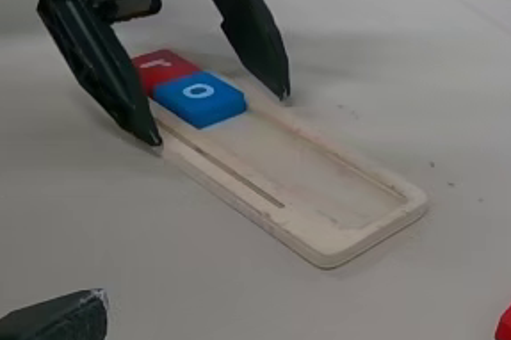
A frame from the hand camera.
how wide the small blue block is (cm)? 3.2 cm.
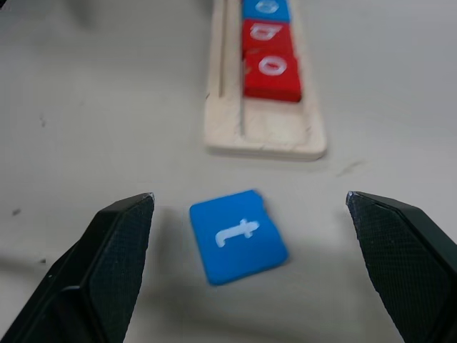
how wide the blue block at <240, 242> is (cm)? 2.9 cm.
